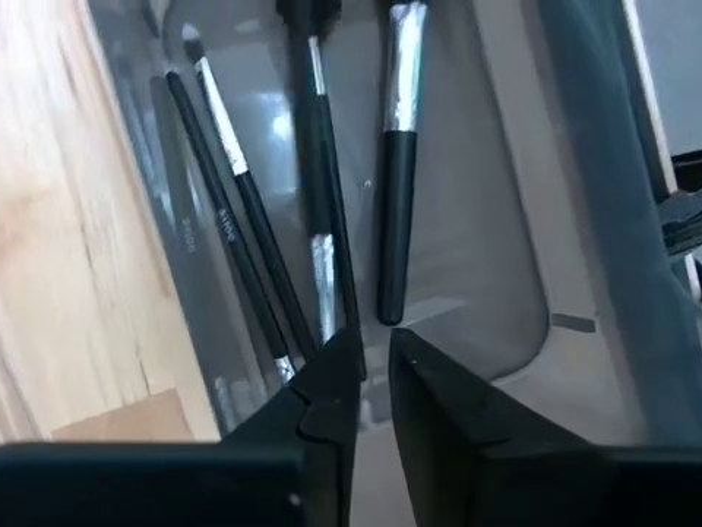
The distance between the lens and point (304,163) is 18 cm.
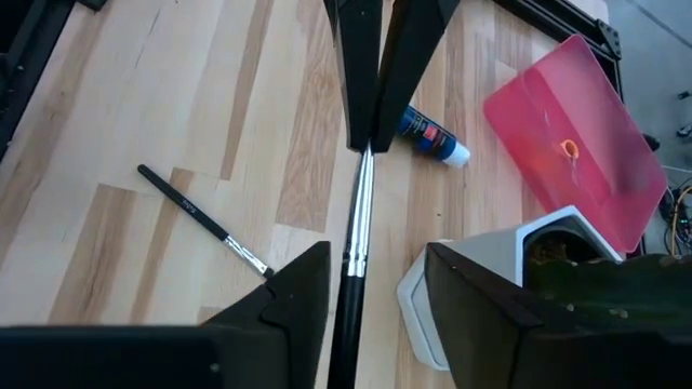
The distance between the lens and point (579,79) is 51 cm.
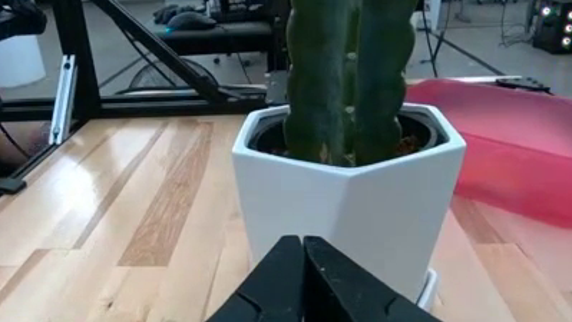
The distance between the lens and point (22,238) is 44 cm.
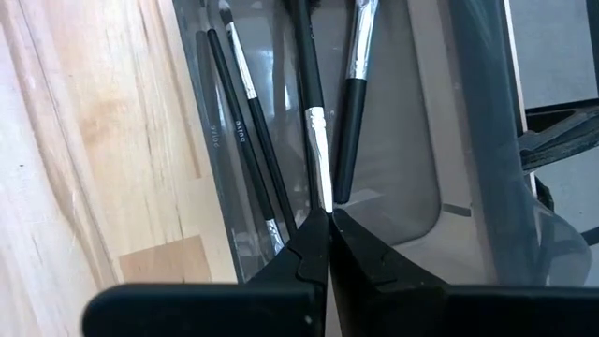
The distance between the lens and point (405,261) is 7 cm.
